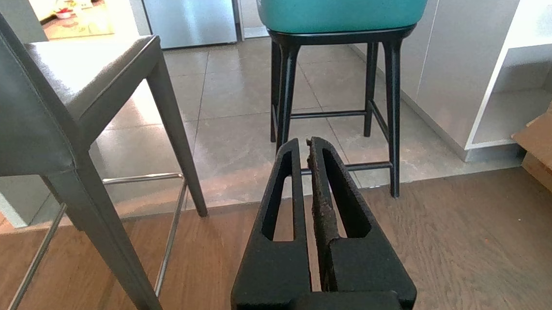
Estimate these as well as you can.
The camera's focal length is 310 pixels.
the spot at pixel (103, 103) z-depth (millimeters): 456
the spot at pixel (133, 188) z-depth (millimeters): 1146
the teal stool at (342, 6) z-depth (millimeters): 668
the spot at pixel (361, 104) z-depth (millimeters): 1563
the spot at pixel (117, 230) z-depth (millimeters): 475
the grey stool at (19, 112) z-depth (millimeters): 327
